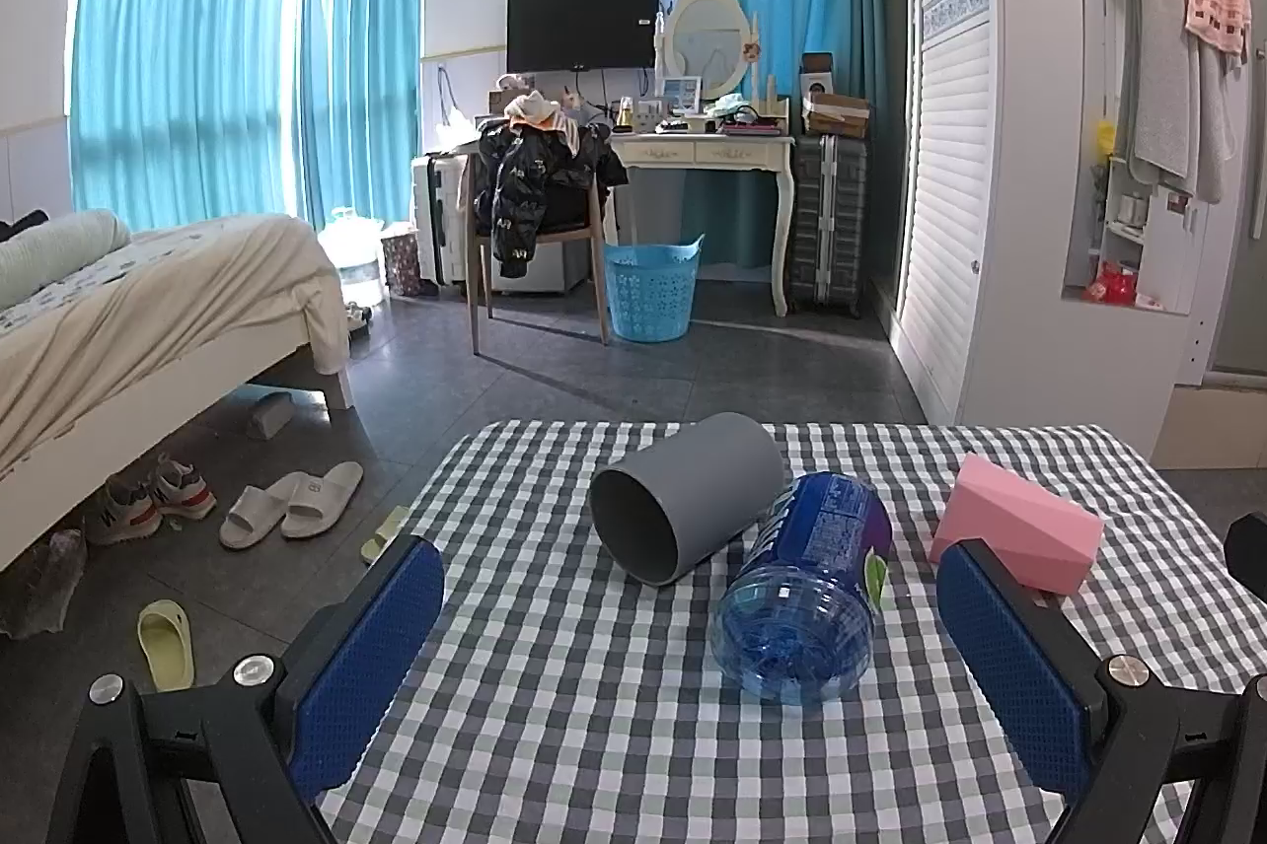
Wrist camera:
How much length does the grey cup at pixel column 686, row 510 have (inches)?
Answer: Around 4.6 in
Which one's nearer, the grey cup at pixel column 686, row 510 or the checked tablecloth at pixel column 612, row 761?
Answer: The checked tablecloth
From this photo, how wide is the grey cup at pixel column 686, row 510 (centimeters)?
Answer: Around 7.0 cm
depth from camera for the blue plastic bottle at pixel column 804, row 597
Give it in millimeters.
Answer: Around 230 mm
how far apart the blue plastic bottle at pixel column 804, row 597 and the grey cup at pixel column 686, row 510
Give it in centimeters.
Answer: Around 8.7 cm
